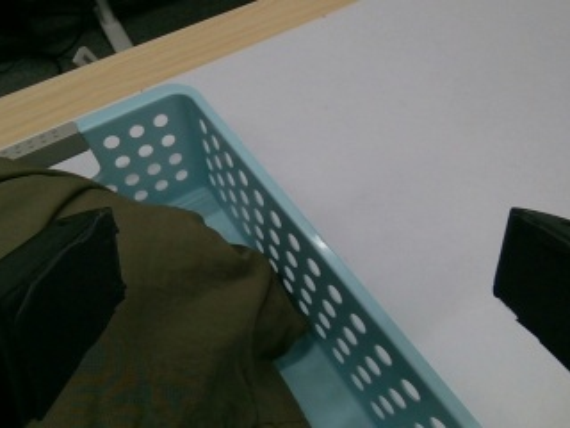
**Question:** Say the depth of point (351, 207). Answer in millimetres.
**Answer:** 263 millimetres

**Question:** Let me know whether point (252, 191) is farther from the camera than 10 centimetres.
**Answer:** yes

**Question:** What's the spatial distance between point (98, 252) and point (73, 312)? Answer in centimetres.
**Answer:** 1.4 centimetres

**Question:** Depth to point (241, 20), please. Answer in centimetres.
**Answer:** 41.9 centimetres

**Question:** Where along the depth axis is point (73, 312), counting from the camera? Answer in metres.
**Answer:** 0.071 metres

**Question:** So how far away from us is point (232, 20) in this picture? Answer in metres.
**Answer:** 0.421 metres

